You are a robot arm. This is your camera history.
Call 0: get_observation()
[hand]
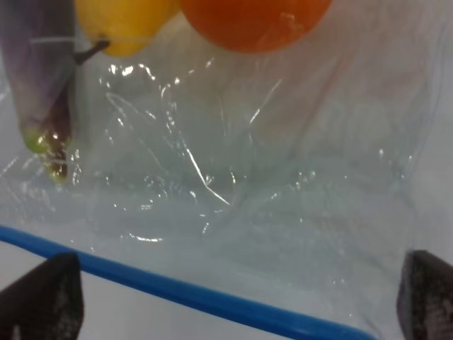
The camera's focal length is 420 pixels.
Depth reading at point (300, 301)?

0.204 m.

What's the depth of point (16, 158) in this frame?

About 0.288 m from the camera.

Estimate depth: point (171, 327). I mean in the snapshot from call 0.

That's 0.229 m.

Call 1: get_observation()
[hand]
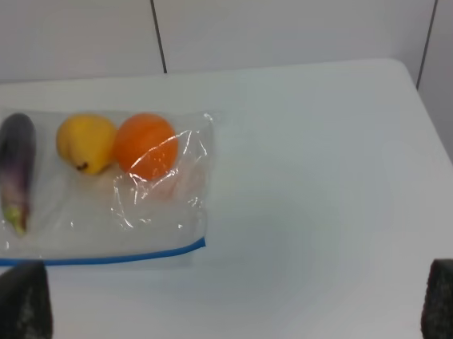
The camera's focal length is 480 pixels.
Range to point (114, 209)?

About 0.535 m from the camera.

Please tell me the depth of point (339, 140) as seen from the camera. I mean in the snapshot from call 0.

Approximately 0.201 m.

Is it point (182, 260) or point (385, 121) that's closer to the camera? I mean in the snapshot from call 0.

The nearer one is point (385, 121).

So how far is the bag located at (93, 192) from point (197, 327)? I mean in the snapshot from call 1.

Roughly 0.215 m in a straight line.

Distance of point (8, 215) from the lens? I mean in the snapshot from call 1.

0.534 m from the camera.

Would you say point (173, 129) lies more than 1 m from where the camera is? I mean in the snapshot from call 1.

no

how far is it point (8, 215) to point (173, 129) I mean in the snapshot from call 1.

I'd say 0.224 m.

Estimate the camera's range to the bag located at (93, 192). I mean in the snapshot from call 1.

The camera is 0.556 m from the bag located at (93, 192).

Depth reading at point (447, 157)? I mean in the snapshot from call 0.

Close to 0.175 m.

